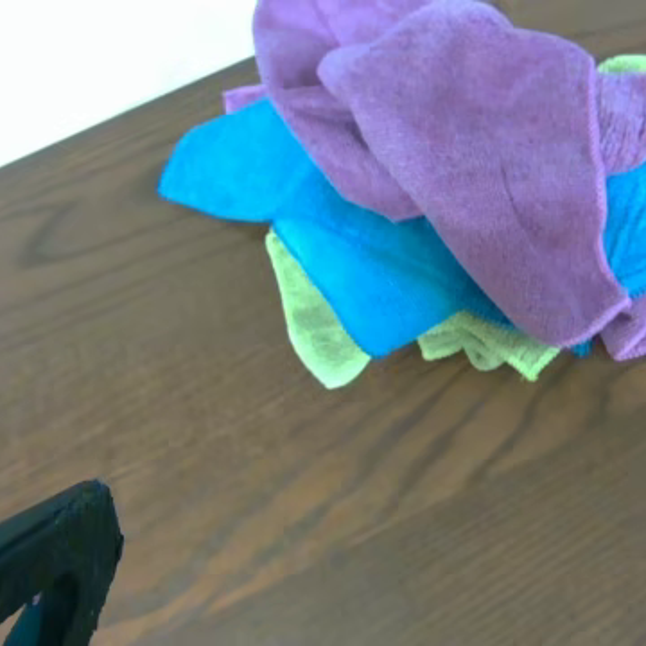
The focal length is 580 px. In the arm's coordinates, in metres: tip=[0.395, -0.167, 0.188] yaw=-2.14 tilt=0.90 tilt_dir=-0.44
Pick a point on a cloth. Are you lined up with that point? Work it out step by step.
Cloth: at (427, 131)
Going straight down, the gripper lands at: (462, 581)
Error right in the picture ≈ -0.002 m
Error up in the picture ≈ 0.181 m
Picture right, in the arm's axes = (cos(yaw), sin(yaw)) = (cos(-2.14), sin(-2.14)) = (-0.539, -0.842)
Picture up, in the arm's axes = (-sin(yaw), cos(yaw)) = (0.842, -0.539)
Move = error right × picture right + error up × picture up = -0.002 × (-0.539, -0.842) + 0.181 × (0.842, -0.539) = (0.153, -0.096) m
New position = tip + move = (0.395, -0.167) + (0.153, -0.096) = (0.548, -0.263) m
Distance to move = √(0.153² + (-0.096)²) = 0.181 m
Lined up (within 0.02 m)? 0.181 ≥ 0.02, so no
